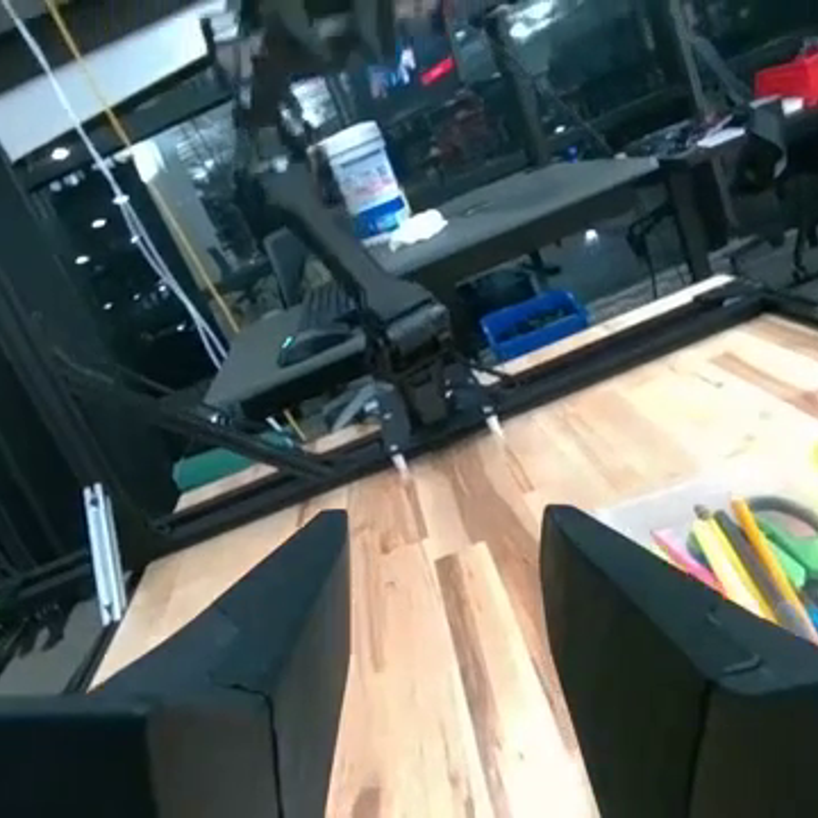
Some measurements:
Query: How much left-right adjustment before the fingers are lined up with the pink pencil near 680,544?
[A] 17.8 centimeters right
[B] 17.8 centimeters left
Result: [A] 17.8 centimeters right
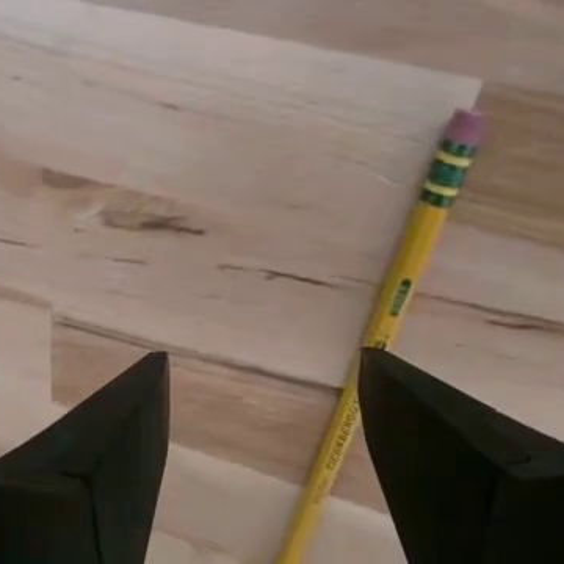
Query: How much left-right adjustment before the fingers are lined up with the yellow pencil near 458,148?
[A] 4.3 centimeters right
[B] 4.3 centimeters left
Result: [A] 4.3 centimeters right
